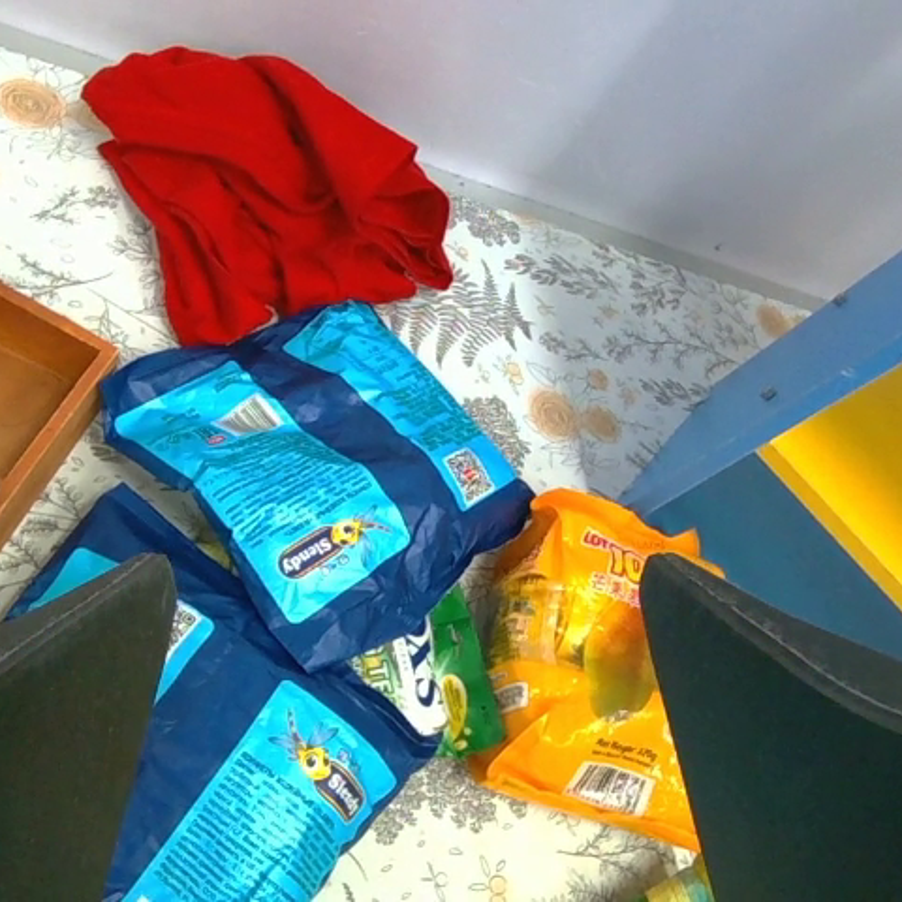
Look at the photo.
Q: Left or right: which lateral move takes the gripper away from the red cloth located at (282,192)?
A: right
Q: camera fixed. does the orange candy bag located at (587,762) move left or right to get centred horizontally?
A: left
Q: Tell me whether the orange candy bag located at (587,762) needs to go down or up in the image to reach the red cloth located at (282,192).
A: up
